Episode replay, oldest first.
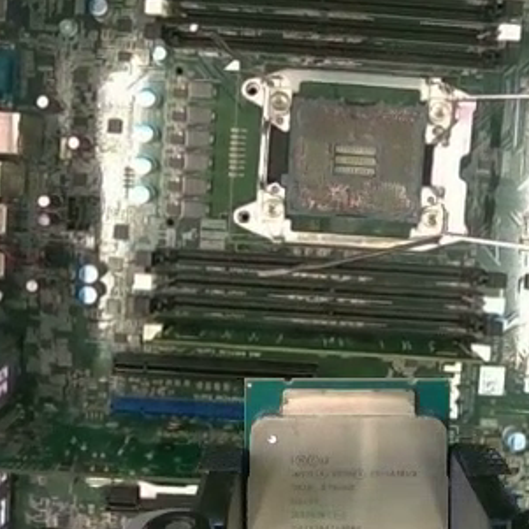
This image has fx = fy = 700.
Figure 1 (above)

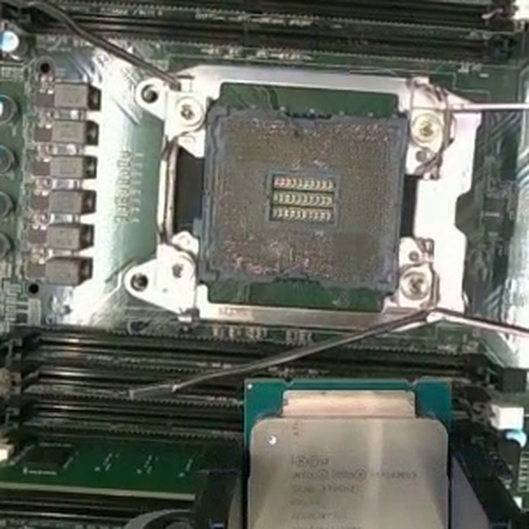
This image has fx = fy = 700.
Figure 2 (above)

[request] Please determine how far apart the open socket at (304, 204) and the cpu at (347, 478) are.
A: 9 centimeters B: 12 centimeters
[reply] A
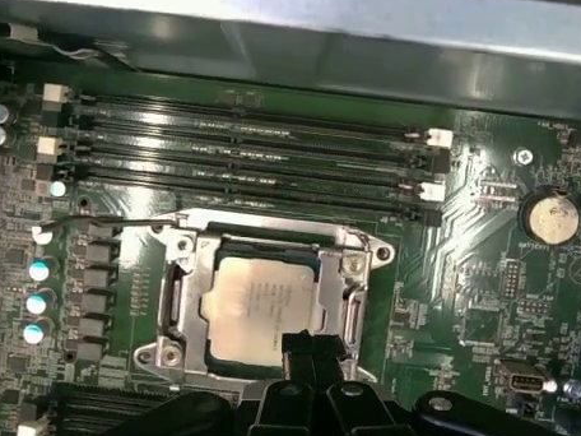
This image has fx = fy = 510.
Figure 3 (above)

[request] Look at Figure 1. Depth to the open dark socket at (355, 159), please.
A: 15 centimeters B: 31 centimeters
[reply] B
